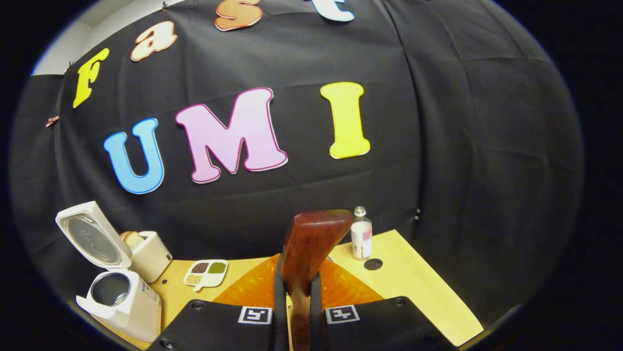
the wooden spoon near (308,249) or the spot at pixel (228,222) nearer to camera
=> The wooden spoon near (308,249) is closest.
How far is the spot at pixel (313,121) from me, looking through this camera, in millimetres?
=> Close to 659 mm.
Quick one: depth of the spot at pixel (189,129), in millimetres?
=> 560 mm.
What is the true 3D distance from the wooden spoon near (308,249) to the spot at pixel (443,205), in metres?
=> roughly 0.888 m
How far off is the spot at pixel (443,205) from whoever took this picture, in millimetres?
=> Roughly 724 mm.
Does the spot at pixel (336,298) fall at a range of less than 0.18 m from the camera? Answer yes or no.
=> Yes
